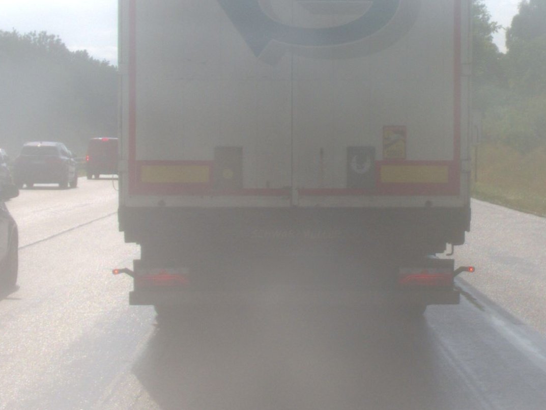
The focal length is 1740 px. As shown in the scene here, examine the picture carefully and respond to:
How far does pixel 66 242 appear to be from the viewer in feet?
39.9

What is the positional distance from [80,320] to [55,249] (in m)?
0.52

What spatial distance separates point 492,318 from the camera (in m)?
12.3

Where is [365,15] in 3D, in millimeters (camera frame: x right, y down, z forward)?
(652, -1332, 12315)

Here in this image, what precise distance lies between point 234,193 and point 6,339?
7.62 ft

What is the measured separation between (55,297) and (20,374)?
0.88 metres

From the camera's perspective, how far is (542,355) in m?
12.7

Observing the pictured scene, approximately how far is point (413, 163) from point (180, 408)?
3153mm

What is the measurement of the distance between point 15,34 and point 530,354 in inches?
172

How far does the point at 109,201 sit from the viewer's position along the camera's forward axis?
1231cm

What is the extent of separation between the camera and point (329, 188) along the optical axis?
1262cm

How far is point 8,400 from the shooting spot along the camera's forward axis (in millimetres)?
10504

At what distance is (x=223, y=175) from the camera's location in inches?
484

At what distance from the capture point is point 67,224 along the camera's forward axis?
12.2 metres

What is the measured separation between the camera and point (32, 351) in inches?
486

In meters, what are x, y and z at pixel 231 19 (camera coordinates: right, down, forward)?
(-0.30, -1.31, 12.39)

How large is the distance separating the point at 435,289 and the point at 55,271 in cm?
271

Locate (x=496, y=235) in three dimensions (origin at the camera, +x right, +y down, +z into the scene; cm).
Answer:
(158, 21, 1228)
